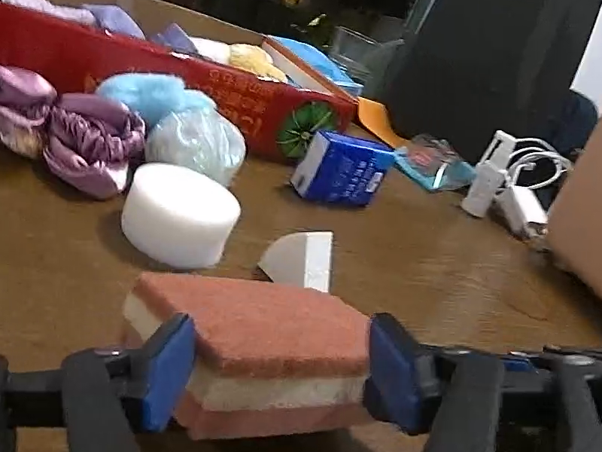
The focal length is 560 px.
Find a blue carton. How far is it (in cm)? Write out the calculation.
Location: (342, 175)
Endpoints: (334, 205), (350, 136)
Size in the image = √((350 - 334)² + (205 - 136)²) = 71 px
Actual size ≈ 5.8 cm
Distance = focal length × actual size / size in the image = 560 × 5.8 / 71 = 45.7 cm
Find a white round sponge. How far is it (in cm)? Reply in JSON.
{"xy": [180, 216], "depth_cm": 27.8}
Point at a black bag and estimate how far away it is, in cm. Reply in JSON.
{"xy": [497, 62], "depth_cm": 68.1}
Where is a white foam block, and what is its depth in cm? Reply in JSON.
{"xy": [300, 261], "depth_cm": 29.5}
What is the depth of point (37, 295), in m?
0.220
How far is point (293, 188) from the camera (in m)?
0.451
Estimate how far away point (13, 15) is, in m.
0.345
